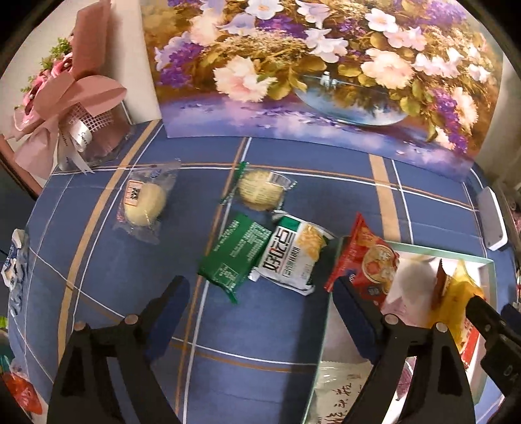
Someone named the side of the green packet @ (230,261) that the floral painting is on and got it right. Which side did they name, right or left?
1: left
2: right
2
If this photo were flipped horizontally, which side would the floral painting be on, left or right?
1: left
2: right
1
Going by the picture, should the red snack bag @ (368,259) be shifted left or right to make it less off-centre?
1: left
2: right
1
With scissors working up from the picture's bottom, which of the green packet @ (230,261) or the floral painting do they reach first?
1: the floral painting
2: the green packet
2
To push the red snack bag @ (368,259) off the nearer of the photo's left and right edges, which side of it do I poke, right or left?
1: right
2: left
2
